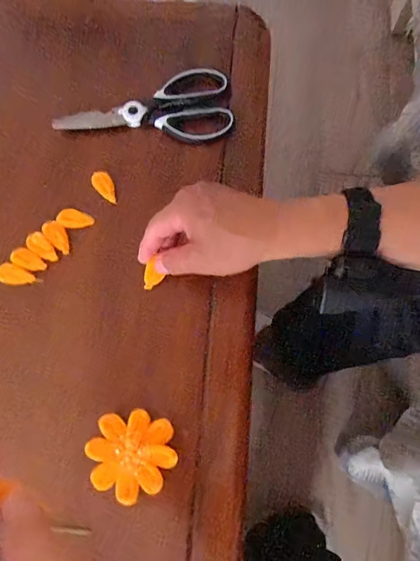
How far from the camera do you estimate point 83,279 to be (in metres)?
0.411

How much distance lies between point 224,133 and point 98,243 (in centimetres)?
18.3

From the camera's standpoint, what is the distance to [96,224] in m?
0.419

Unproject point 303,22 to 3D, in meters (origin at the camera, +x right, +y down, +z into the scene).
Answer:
(0.214, -0.591, 0.897)

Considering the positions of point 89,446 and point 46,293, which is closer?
point 89,446

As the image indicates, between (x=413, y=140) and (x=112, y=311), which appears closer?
(x=112, y=311)

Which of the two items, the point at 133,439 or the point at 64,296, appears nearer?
the point at 133,439

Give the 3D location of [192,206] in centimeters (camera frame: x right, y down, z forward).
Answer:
(-1.4, -6.2, 32.5)

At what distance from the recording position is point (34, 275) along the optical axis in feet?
1.329

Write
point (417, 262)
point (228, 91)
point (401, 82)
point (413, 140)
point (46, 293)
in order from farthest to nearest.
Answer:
1. point (401, 82)
2. point (413, 140)
3. point (228, 91)
4. point (46, 293)
5. point (417, 262)

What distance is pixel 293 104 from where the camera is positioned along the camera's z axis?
0.854 meters

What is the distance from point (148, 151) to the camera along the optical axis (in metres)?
0.434

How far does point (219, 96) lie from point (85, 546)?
0.466 metres

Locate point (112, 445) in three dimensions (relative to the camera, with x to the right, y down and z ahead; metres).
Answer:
(-0.088, 0.149, 0.353)

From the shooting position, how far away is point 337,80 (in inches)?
31.14

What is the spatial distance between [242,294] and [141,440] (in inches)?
6.58

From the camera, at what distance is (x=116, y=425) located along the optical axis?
0.358 meters

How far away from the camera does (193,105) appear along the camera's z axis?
1.440ft

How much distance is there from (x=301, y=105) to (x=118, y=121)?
54.7cm

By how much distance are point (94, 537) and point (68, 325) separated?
0.640 feet

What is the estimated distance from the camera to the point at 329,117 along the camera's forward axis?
863 millimetres

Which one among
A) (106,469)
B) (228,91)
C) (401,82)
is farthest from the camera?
(401,82)

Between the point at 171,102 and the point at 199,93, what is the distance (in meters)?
0.033
